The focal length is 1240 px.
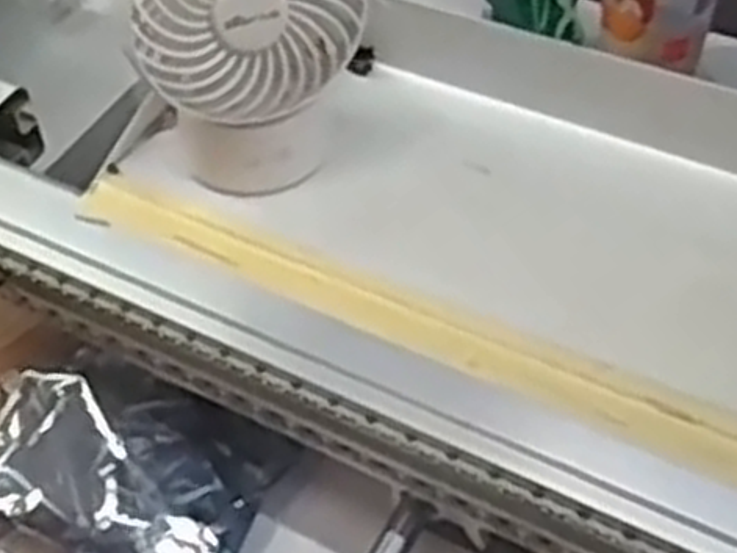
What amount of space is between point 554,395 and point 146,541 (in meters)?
0.20

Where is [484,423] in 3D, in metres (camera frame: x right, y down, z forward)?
(0.047, 0.060, 0.524)

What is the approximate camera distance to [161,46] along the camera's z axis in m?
0.54

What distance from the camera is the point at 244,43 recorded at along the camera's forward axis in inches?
21.48

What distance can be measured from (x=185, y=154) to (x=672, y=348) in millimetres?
252

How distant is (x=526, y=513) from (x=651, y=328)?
0.362 ft

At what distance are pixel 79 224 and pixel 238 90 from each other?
0.11m

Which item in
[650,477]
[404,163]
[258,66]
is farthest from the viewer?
[404,163]

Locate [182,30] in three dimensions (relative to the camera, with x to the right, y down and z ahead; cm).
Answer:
(-8.2, -10.8, 53.5)

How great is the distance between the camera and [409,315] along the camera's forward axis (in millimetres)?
557

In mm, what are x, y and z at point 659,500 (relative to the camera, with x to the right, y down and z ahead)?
(112, 86, 499)

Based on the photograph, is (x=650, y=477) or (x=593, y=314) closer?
(x=650, y=477)

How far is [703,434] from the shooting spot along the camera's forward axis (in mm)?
511

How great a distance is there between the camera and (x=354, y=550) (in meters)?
0.61

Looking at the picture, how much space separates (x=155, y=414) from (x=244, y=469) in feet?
0.18

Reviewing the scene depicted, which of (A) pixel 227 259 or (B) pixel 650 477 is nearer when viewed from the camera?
(B) pixel 650 477

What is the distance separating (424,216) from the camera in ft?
1.99

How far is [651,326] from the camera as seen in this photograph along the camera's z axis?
22.73 inches

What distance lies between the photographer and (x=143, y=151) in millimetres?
627

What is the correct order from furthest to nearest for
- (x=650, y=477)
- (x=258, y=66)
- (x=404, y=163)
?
1. (x=404, y=163)
2. (x=258, y=66)
3. (x=650, y=477)

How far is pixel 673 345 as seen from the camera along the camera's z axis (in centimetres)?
57.5

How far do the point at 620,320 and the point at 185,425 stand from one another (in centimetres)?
22.3

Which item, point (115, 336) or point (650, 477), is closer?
point (650, 477)
